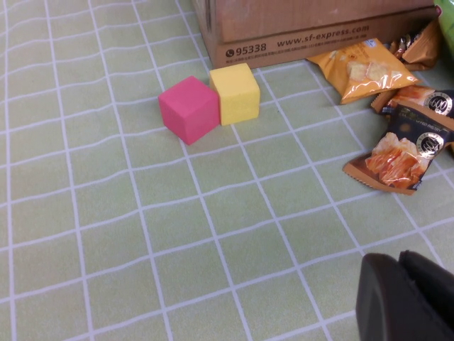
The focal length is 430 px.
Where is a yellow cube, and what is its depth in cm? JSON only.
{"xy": [234, 82], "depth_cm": 37.7}
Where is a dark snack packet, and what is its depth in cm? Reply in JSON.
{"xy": [418, 133], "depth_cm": 34.9}
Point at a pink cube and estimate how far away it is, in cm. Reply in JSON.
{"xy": [188, 104], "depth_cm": 36.1}
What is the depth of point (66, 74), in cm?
44.2
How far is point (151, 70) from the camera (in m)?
0.445
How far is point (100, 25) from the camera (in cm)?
49.3
